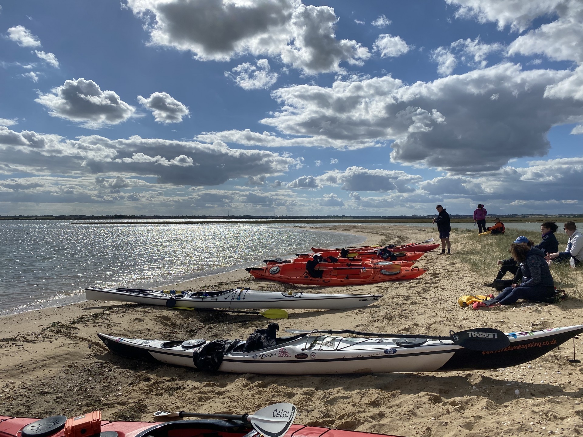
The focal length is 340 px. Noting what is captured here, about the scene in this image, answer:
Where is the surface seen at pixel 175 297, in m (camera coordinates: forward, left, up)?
(8.24, 2.83, -1.93)

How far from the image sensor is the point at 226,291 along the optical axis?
8188 millimetres

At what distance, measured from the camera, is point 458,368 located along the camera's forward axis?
12.1ft

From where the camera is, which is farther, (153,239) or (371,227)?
(371,227)

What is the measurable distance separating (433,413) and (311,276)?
7913 mm

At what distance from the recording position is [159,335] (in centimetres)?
666

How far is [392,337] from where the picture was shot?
4230 millimetres

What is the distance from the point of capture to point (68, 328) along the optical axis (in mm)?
6598

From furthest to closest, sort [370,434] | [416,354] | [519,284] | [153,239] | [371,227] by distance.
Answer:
1. [371,227]
2. [153,239]
3. [519,284]
4. [416,354]
5. [370,434]

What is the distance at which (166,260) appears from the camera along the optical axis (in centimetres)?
1802

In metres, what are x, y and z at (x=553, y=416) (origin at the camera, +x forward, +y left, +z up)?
(2.70, -2.09, -1.58)

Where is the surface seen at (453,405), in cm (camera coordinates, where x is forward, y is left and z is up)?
(313, -150, -173)

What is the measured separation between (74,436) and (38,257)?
821 inches

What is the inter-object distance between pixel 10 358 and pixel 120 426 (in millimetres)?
3705

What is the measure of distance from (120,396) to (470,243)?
48.9 feet

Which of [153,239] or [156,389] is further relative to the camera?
[153,239]

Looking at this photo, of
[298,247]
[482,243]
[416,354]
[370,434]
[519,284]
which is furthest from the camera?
[298,247]

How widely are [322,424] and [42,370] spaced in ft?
14.0

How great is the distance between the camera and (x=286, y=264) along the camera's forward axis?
457 inches

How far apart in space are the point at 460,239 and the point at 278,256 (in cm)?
1007

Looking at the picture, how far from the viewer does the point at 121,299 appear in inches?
343

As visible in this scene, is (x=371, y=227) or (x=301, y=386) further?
(x=371, y=227)

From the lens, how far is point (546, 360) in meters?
3.71
